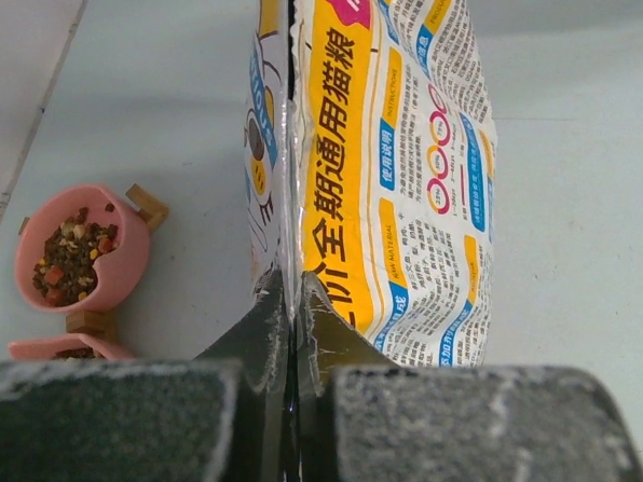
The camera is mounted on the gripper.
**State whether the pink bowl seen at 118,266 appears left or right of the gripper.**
left

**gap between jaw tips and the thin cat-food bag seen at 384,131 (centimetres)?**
Distance is 9.2 centimetres.

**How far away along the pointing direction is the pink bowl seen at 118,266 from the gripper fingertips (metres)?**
Approx. 0.157 metres.

